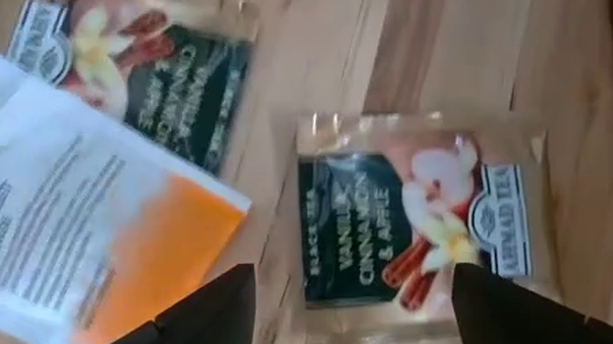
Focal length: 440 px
The brownish tea sachet at (x=423, y=195) is approximately 3 in in width.
From where the picture was taken, the brownish tea sachet at (x=423, y=195) is about 5 in away.
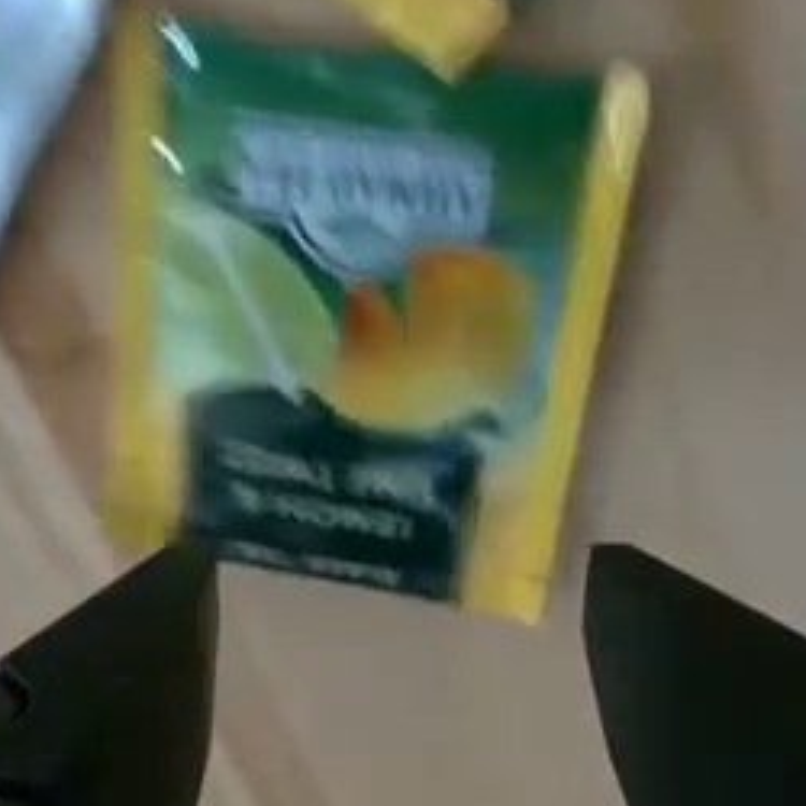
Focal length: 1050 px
From where the picture was taken, the green-and-yellow tea sachet at (x=372, y=214) is about 5 in away.
